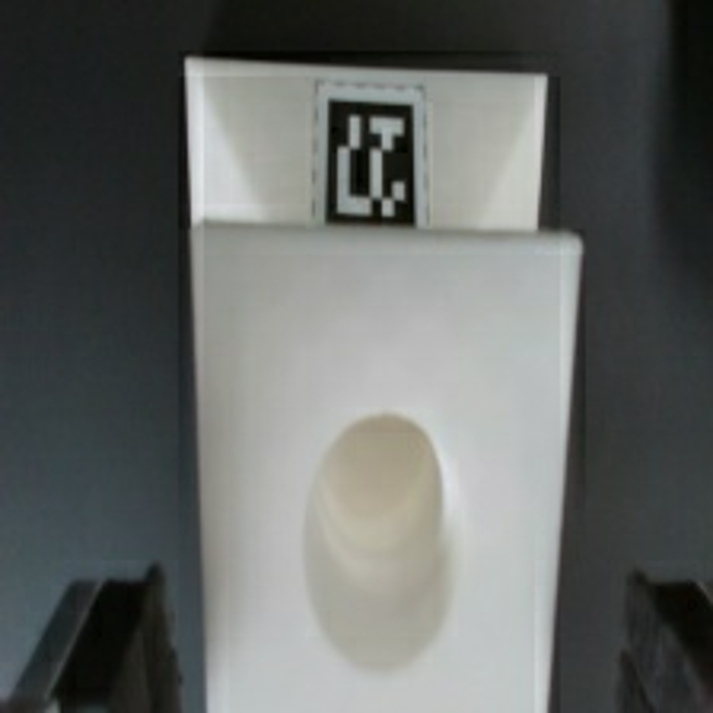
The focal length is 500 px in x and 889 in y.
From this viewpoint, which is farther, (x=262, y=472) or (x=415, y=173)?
(x=415, y=173)

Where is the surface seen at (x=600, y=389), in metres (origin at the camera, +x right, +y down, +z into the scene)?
(0.068, 0.006, 0.144)

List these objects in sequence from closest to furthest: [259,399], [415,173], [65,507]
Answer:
[259,399], [415,173], [65,507]

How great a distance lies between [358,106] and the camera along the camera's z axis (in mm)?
118

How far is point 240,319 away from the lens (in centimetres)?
7.2

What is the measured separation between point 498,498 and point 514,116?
0.219ft

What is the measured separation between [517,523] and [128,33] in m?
0.112

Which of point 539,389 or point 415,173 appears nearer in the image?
point 539,389

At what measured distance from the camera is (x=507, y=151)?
12.4cm

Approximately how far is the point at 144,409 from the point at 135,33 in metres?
0.056

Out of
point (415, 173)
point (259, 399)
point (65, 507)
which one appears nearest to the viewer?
point (259, 399)

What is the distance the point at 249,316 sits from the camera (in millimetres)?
72

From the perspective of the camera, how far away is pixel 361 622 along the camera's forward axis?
85mm

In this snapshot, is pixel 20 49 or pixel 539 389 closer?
pixel 539 389

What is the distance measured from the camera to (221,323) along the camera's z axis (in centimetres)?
7.2

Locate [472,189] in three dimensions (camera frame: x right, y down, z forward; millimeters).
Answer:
(27, -23, 125)

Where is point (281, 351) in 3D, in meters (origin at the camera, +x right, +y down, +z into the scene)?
(-0.012, 0.000, 0.073)

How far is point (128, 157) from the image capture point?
0.130m

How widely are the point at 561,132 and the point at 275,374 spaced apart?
0.313ft

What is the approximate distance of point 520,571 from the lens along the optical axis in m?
0.079

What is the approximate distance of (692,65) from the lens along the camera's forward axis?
0.132 metres

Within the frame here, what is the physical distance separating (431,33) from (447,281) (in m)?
0.069

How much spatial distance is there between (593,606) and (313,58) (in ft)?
0.400
